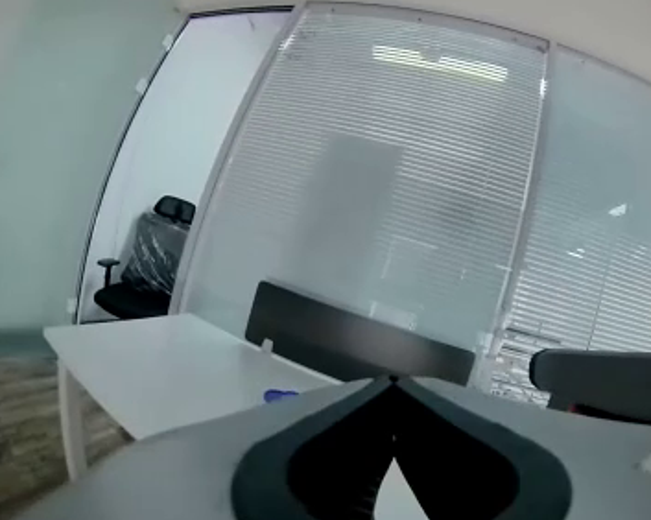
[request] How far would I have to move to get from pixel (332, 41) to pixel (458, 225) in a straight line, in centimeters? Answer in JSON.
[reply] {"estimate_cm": 103.6}
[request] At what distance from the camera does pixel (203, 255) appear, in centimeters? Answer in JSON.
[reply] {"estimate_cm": 120.0}
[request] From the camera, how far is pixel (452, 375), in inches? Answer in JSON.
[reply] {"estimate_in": 31.8}
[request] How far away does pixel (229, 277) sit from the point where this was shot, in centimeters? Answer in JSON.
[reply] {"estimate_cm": 115.1}
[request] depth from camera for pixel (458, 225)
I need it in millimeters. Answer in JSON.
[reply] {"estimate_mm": 882}
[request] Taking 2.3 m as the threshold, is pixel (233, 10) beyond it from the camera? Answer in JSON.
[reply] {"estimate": false}
